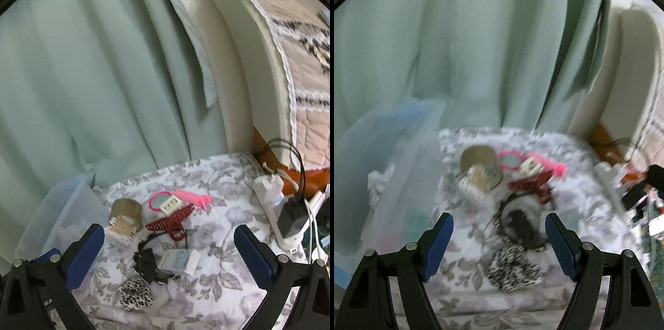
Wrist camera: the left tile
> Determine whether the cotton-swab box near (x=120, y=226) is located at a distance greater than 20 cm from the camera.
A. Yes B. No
A
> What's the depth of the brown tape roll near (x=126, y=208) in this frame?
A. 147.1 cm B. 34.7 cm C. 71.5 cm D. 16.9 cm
B
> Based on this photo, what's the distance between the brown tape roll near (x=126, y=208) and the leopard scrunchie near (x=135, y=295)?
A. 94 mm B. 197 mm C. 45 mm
B
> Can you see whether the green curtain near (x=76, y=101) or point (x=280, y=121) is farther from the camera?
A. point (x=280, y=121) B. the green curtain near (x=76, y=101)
B
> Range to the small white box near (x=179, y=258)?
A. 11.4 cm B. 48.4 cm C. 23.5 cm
C
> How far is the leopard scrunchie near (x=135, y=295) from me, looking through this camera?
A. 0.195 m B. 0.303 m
A
